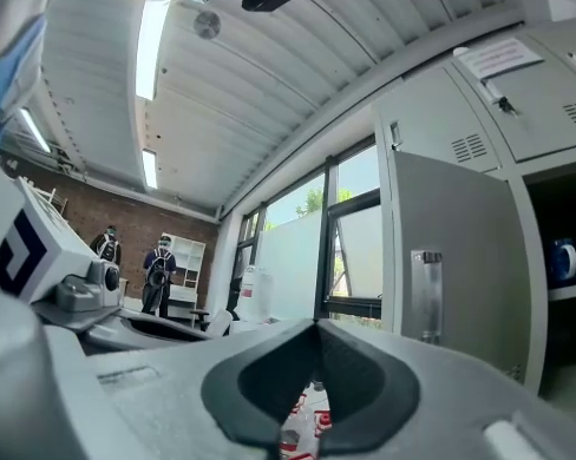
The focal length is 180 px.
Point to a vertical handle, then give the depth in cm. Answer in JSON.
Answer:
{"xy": [427, 296], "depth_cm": 15.0}

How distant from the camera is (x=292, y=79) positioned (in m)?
1.423

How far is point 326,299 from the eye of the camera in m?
1.425

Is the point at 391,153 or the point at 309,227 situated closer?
the point at 391,153

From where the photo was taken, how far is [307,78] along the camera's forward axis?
138.7 cm

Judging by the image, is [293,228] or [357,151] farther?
[293,228]

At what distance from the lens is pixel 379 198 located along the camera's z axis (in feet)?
4.090

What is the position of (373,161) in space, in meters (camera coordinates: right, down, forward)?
(0.808, -0.674, 1.521)

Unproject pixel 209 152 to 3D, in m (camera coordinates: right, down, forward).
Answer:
(-1.252, -1.192, 2.621)

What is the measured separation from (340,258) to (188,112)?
246.5 centimetres

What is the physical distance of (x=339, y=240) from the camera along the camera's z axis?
5.369 feet

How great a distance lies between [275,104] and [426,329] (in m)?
2.174

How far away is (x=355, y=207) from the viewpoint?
1.442m

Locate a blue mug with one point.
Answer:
[565, 258]

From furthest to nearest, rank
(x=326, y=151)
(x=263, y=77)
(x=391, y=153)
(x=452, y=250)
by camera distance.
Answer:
(x=326, y=151)
(x=263, y=77)
(x=391, y=153)
(x=452, y=250)

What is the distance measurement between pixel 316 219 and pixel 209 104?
1832 mm

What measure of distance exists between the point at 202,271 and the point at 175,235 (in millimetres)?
1092

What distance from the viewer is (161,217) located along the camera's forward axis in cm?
400.4

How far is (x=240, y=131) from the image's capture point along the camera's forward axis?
7.071 feet
